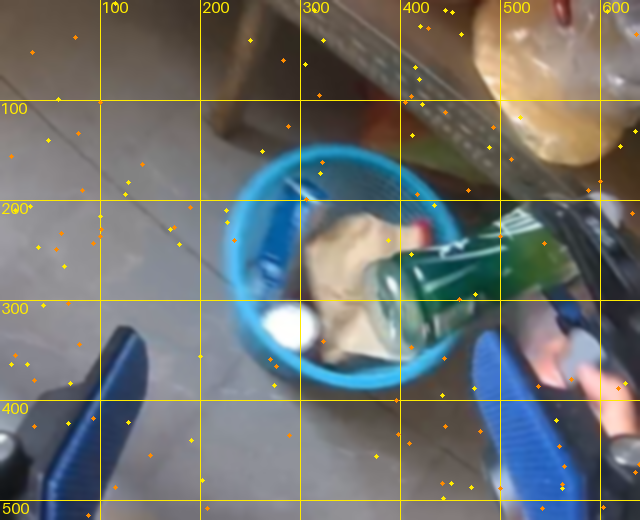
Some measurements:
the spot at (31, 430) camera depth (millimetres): 85
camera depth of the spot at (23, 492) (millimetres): 74
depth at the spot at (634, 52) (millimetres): 312
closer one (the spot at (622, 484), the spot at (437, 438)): spot at (622, 484)
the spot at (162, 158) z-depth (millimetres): 722
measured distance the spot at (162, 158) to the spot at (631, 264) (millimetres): 610
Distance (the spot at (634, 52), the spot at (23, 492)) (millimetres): 390
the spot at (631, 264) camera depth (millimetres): 258
